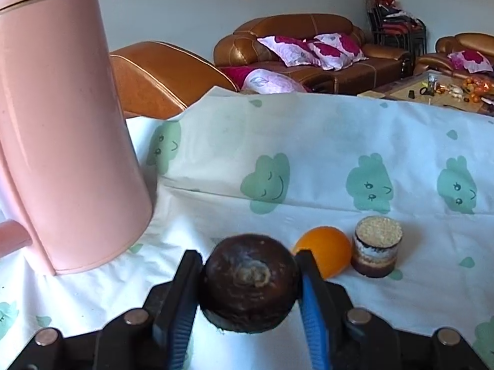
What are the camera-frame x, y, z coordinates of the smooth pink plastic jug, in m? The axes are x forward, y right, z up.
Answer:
(0.143, -0.135, 0.077)
